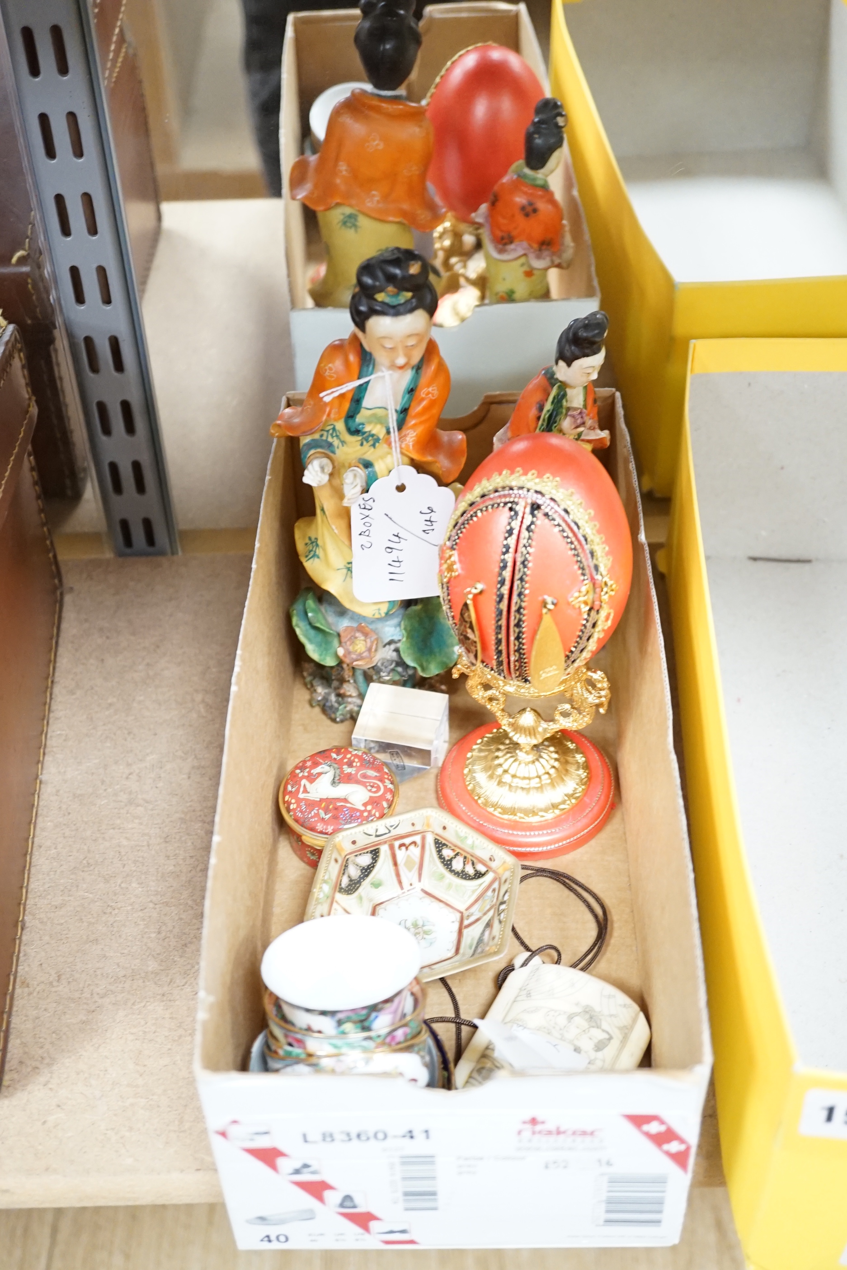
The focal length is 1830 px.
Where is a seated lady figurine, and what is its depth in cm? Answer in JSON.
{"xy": [355, 471], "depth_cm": 81.0}
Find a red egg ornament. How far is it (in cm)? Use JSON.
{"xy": [534, 639], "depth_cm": 75.7}
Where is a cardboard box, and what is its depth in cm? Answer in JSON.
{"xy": [507, 1120], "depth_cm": 64.6}
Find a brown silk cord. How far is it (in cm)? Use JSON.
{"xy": [505, 972], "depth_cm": 76.5}
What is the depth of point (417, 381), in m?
0.81
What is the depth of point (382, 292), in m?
0.77
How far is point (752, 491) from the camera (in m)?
0.94
